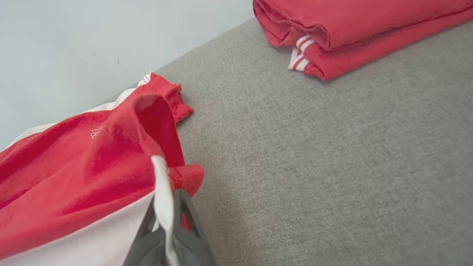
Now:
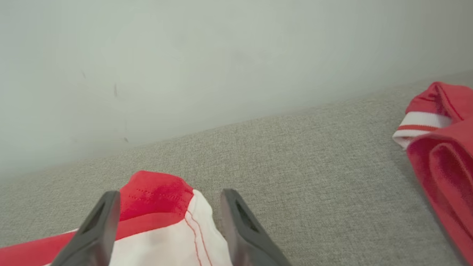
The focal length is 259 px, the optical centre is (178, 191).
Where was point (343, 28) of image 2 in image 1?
out of view
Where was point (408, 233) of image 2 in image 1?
[254, 48]
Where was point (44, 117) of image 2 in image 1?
[66, 85]
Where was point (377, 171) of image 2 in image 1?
[249, 33]
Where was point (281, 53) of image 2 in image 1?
[222, 3]
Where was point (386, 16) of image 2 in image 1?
out of view
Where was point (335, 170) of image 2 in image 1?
[231, 40]
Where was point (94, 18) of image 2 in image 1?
[92, 3]
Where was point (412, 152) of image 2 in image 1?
[256, 13]
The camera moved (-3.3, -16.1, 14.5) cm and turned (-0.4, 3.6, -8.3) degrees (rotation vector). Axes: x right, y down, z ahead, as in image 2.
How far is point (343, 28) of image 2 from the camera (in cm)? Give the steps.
In image 1: out of view, so can't triangulate
Depth ≈ 31.0 cm
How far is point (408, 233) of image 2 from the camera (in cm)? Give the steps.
In image 1: (254, 48)
Lens distortion: too large to triangulate
Depth ≈ 12.7 cm
